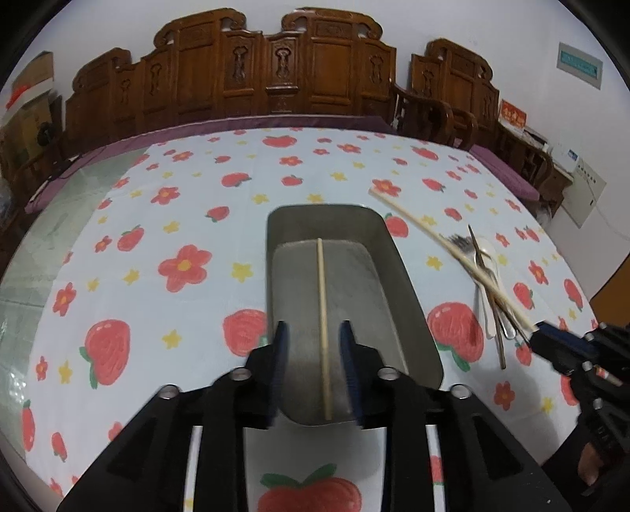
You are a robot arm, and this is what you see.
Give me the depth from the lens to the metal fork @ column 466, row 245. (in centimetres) 29.3
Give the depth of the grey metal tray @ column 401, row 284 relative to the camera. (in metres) 0.212
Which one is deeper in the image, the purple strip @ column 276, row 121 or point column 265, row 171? purple strip @ column 276, row 121
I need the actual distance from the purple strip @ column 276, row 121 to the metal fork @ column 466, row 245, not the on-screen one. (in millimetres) 975
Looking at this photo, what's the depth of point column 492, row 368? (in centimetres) 19.6
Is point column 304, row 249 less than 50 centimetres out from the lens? yes
